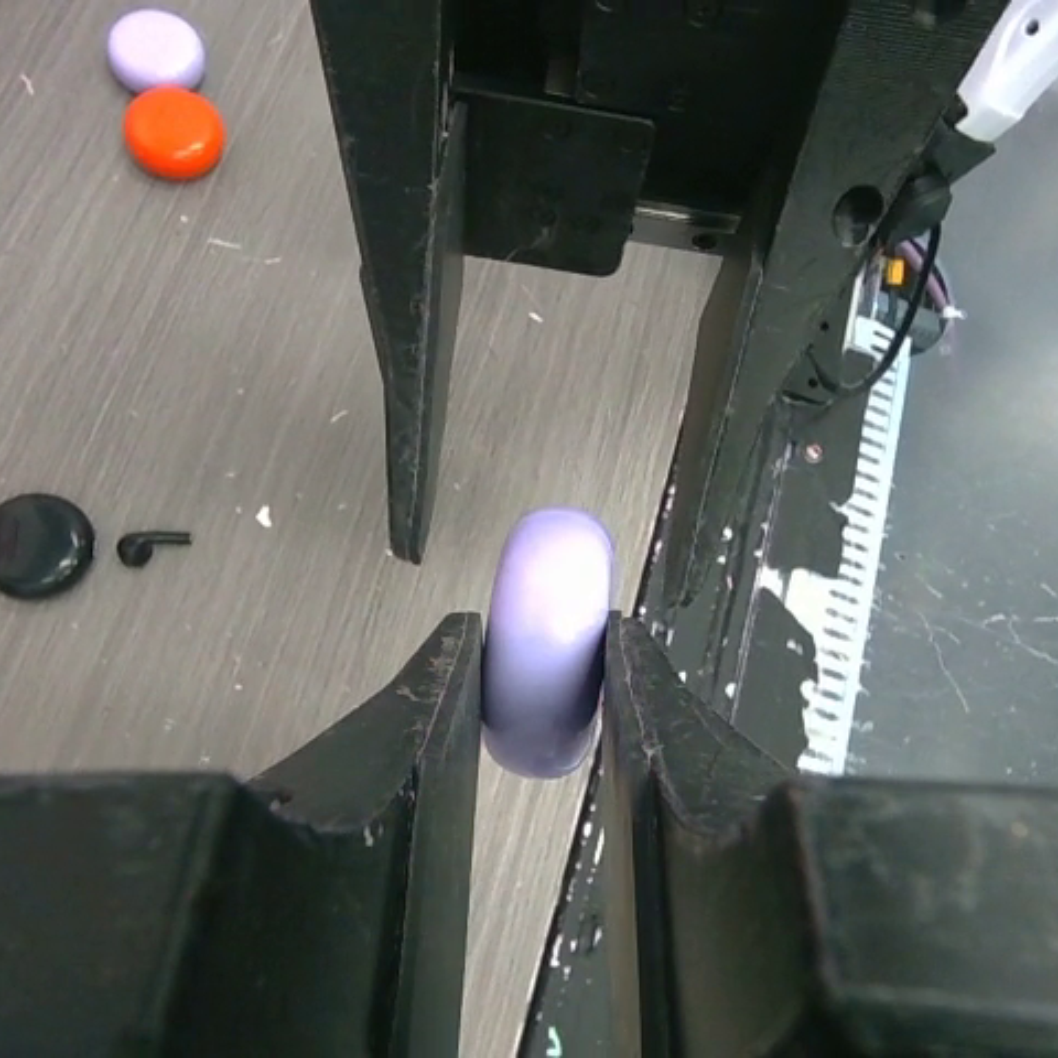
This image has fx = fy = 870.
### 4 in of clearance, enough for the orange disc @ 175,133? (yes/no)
yes

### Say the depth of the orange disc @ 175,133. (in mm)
445 mm

